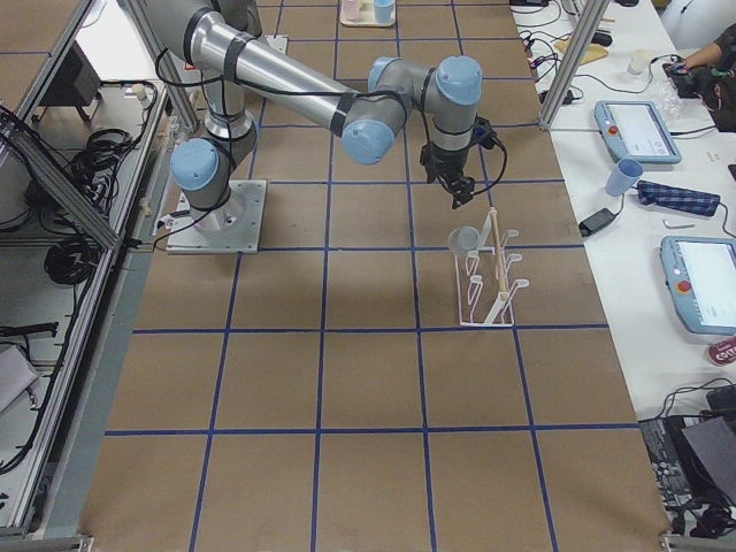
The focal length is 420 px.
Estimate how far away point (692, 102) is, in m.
1.575
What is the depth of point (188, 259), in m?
1.160
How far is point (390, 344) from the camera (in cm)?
104.3
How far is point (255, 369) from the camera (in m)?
1.010
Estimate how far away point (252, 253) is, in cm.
117.5
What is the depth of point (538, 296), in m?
1.099
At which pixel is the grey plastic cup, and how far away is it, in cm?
(464, 239), 101.3 cm
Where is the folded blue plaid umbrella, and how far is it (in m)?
(667, 196), 1.309 m
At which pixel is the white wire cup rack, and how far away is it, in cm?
(485, 288), 111.0 cm
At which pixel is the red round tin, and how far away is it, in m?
(721, 353), 1.050 m
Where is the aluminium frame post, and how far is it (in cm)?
(587, 27), 111.2 cm
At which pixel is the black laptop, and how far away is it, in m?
(707, 443), 0.881 m
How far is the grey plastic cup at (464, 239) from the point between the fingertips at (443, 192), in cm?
12.6
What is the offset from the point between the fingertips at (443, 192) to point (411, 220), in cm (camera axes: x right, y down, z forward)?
-4.8, 3.4, 25.3
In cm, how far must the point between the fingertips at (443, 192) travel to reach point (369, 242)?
29.1
